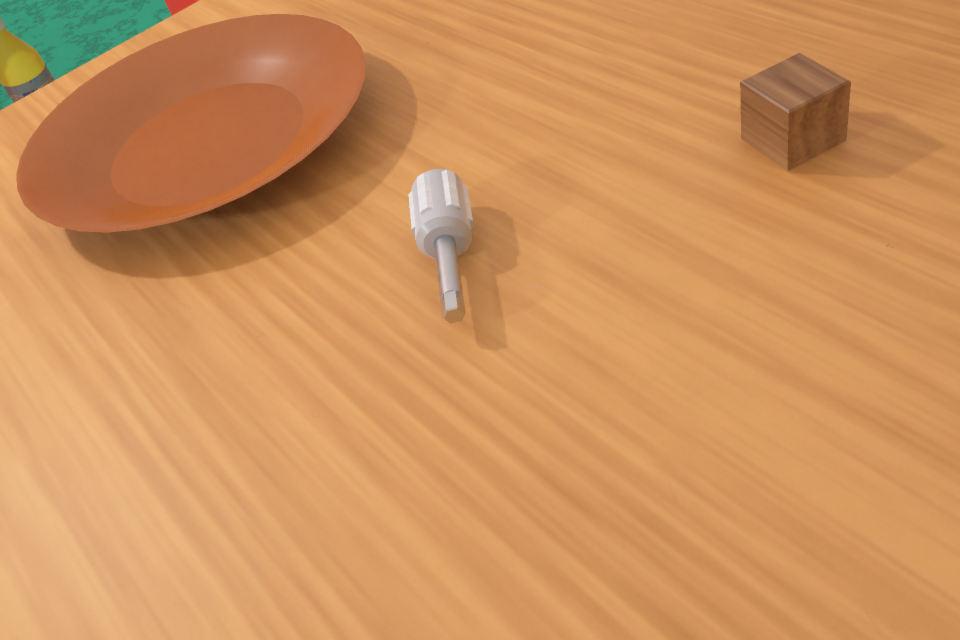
What is the depth value of the block at (x=794, y=110) in centimetres? Roughly is fine. Format: JSON
=> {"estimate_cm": 38}
Distance of the plate at (x=191, y=123) from the lens in centimetres? Roughly is fine. Format: JSON
=> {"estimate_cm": 53}
dist the screwdriver at (x=443, y=232) to the block at (x=794, y=110) in centimetres? Roughly is fine. Format: JSON
=> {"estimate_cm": 15}
